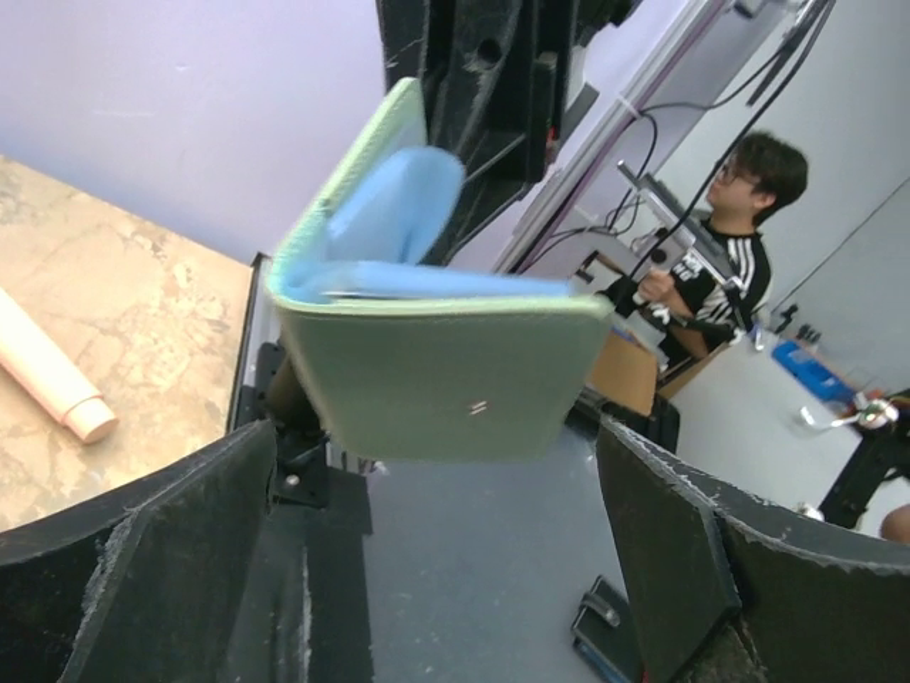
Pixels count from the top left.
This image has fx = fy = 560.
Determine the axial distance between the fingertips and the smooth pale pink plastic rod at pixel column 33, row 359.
6.5 inches

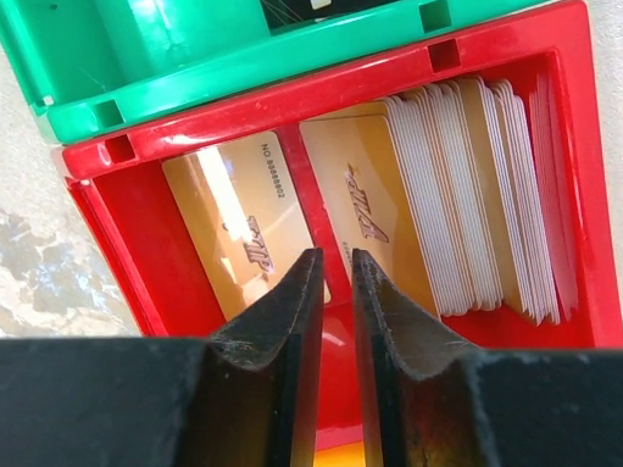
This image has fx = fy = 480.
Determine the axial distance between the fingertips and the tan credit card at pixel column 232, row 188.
2.3 inches

